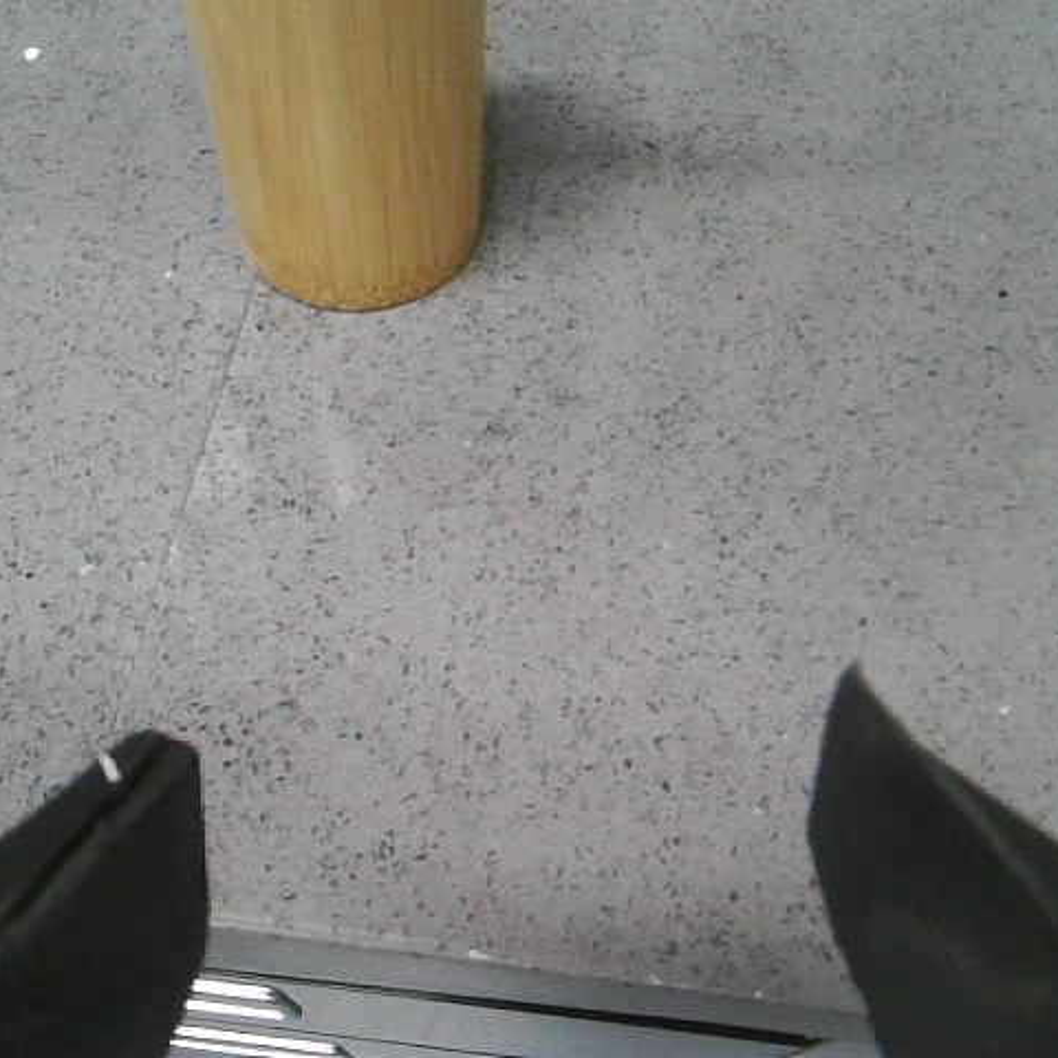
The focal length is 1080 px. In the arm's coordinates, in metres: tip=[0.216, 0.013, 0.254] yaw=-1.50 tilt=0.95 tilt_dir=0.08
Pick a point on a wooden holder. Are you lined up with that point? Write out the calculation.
Wooden holder: at (342, 100)
Spot straight below the gripper: (518, 1024)
Gap right in the picture ~ -0.037 m
Gap up in the picture ~ 0.199 m
Picture right, in the arm's axes = (cos(yaw), sin(yaw)) = (cos(-1.50), sin(-1.50)) = (0.071, -0.997)
Picture up, in the arm's axes = (-sin(yaw), cos(yaw)) = (0.997, 0.071)
Move = gap right * picture right + gap up * picture up = -0.037 * (0.071, -0.997) + 0.199 * (0.997, 0.071) = (0.196, 0.051) m
New position = tip + move = (0.216, 0.013) + (0.196, 0.051) = (0.412, 0.064) m
Length of the move = sqrt(0.196**2 + 0.051**2) = 0.203 m
Lined up (within 0.02 m)? 0.203 >= 0.02, so no
